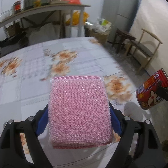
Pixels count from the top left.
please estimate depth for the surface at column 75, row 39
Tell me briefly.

About 43 centimetres.

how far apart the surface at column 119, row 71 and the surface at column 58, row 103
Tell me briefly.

Best guess: 29 centimetres.

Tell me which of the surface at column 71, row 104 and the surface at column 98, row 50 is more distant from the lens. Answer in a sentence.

The surface at column 98, row 50 is the farther one.

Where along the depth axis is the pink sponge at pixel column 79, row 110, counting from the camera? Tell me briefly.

Approximately 9 centimetres.

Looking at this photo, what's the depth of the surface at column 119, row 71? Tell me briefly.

Looks like 30 centimetres.

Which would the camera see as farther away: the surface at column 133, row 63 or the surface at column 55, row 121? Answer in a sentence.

The farther one is the surface at column 133, row 63.

